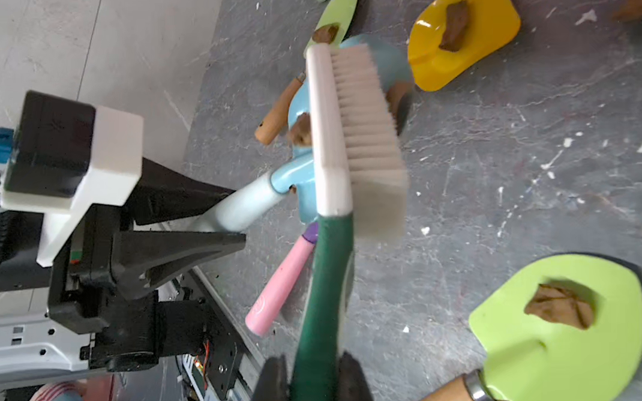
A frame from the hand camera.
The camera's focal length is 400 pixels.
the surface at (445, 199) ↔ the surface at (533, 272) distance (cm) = 8
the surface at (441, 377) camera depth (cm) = 30
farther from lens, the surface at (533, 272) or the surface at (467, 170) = surface at (467, 170)
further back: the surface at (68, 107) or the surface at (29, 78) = surface at (29, 78)
